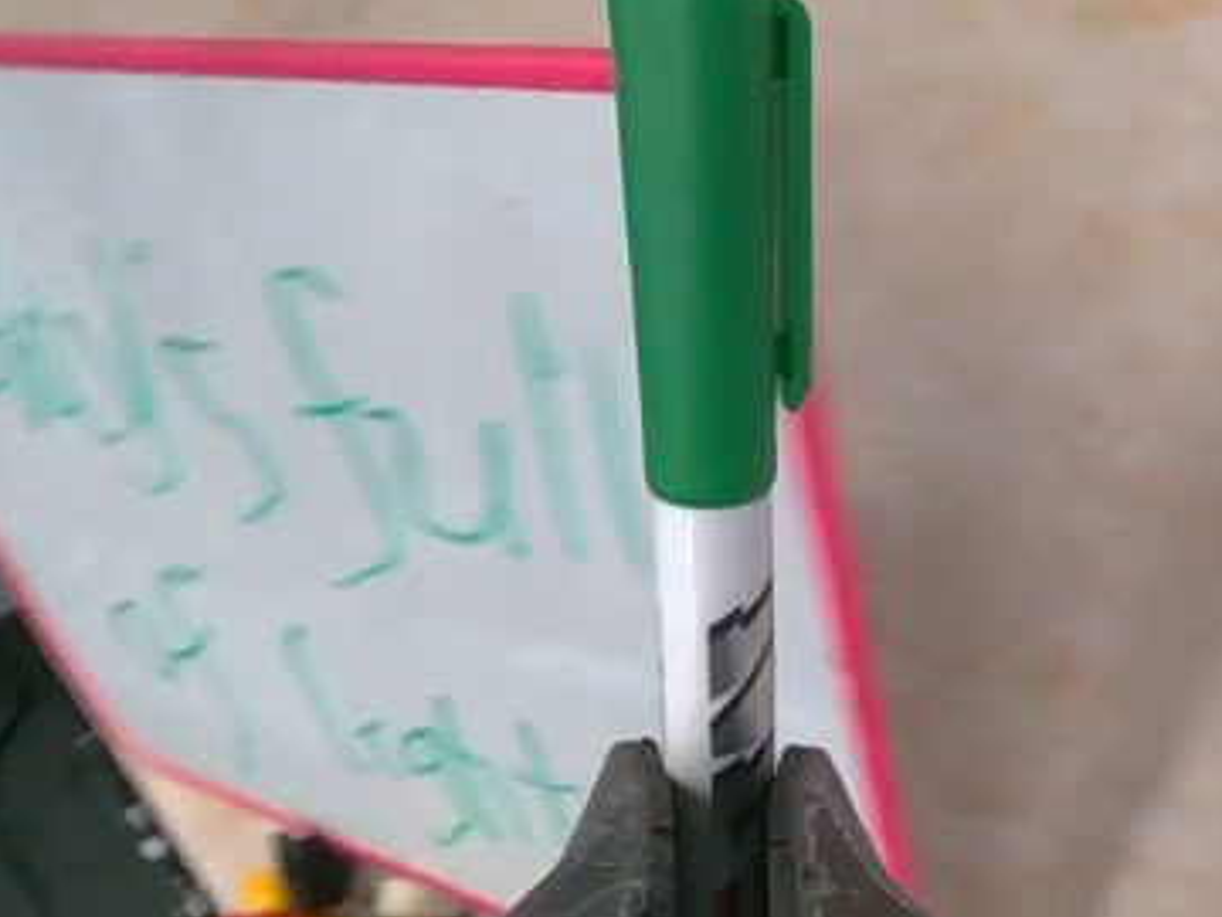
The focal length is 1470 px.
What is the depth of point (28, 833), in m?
0.606
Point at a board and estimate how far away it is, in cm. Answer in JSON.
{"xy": [222, 273], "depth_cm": 32.3}
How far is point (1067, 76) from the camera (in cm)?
45.3
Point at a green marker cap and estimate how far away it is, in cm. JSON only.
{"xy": [700, 28], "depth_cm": 9.6}
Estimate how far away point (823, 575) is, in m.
0.279
